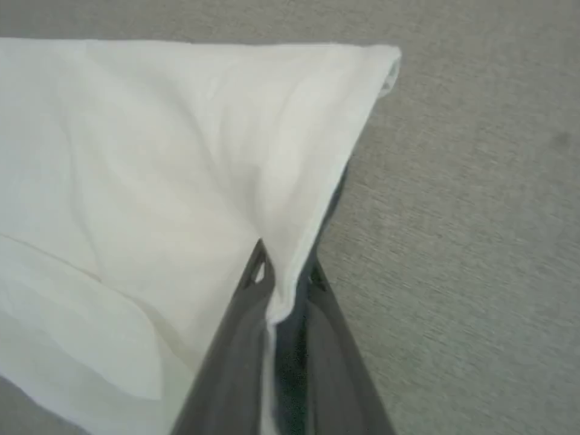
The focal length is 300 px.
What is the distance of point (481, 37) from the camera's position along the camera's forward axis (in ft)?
0.552

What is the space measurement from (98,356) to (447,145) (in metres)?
0.217

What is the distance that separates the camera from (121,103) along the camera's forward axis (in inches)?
6.92

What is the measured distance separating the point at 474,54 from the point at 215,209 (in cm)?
16.6

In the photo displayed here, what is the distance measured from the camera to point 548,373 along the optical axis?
13.0 centimetres

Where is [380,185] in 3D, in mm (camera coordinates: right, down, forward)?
(44, -15, 148)

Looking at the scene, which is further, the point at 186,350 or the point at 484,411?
the point at 186,350

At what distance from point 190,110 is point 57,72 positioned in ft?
0.357

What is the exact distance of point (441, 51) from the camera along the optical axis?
0.166 m

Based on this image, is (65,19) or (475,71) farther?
(65,19)

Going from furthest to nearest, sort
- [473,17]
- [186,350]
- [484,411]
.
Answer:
[473,17], [186,350], [484,411]

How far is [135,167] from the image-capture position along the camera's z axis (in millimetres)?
170

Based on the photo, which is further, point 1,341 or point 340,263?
point 1,341

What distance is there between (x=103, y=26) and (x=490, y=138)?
241 mm

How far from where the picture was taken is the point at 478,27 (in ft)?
0.560

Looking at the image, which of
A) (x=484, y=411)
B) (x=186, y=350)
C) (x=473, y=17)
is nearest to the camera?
(x=484, y=411)

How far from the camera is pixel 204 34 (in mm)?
175

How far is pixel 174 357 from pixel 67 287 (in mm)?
79

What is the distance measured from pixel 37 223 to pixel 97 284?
6.0 cm

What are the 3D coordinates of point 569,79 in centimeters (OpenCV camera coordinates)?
(14.9, -7.4, 16.0)

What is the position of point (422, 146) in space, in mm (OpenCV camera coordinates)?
(65, -35, 152)

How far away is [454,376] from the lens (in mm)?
131

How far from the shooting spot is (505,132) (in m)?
0.152
